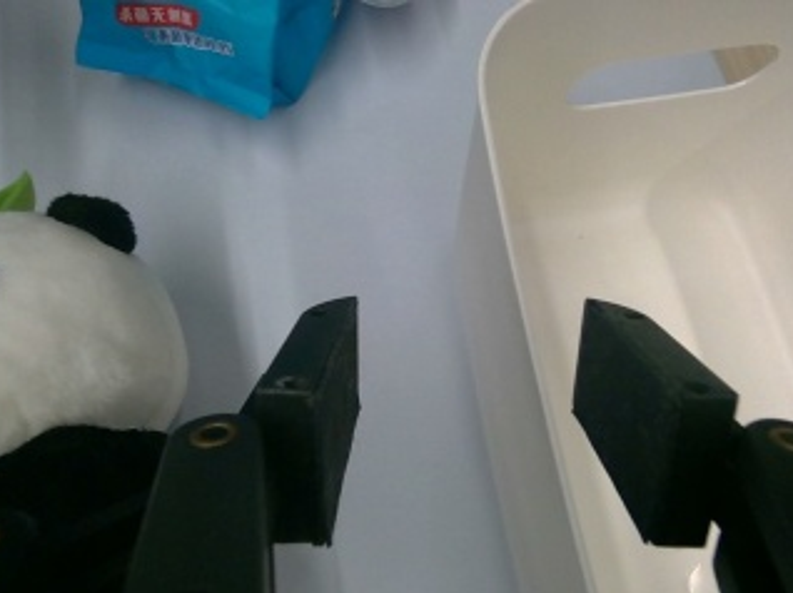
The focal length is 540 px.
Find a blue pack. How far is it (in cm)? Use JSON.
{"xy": [235, 51], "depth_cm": 26.3}
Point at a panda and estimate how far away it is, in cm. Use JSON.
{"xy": [41, 365], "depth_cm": 17.3}
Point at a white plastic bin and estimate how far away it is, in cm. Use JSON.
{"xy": [729, 208], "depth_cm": 28.7}
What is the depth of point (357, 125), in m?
0.312
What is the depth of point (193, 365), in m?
0.271
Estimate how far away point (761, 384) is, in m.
0.269
